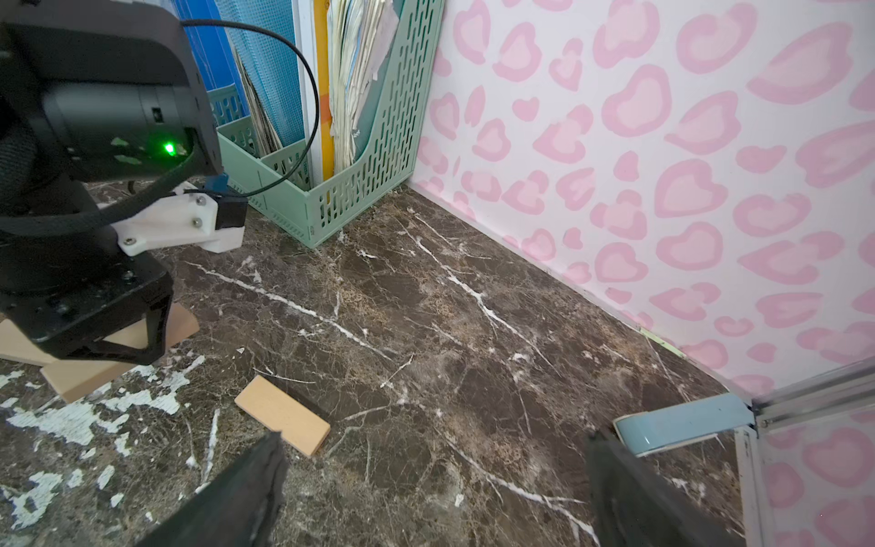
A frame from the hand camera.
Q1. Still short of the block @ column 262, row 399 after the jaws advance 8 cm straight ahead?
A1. yes

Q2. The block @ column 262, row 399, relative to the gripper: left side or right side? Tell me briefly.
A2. Left, no doubt.

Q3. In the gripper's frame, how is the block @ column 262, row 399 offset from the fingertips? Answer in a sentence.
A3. The gripper should go 16.8 cm left, 14.6 cm down and 15.1 cm forward.

